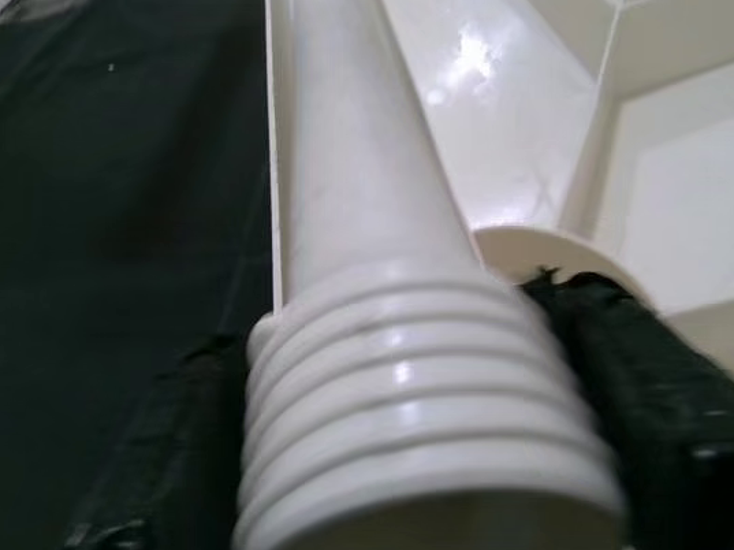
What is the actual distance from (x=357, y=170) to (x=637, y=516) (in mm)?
68

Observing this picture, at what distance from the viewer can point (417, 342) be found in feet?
0.213

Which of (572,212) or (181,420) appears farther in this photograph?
(572,212)

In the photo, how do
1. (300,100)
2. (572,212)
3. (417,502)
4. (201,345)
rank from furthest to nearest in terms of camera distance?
(572,212), (300,100), (201,345), (417,502)

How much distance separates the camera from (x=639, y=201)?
19.2 centimetres

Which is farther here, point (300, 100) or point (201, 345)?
point (300, 100)

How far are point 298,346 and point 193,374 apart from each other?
0.019 m

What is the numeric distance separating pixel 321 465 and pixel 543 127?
0.193 meters

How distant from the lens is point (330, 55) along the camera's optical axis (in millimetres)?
136

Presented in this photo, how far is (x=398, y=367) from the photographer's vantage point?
6.4cm

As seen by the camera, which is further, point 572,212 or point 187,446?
point 572,212

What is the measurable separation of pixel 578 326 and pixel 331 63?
3.49 inches

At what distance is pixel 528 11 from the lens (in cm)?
26.5

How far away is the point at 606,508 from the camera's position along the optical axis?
0.065 metres

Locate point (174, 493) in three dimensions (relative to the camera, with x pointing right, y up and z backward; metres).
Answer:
(-0.021, -0.024, -0.060)

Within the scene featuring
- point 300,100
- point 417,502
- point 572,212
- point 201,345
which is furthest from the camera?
point 572,212

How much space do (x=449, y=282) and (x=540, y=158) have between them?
155 millimetres

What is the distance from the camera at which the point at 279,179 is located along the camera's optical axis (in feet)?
0.386

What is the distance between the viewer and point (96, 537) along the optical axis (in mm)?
55

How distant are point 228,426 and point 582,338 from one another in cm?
4.8

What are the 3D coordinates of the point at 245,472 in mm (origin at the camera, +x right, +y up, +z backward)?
(-15, -25, -68)

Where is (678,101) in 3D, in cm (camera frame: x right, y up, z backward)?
(12.0, 6.7, -21.8)

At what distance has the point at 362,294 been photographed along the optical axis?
6.9cm
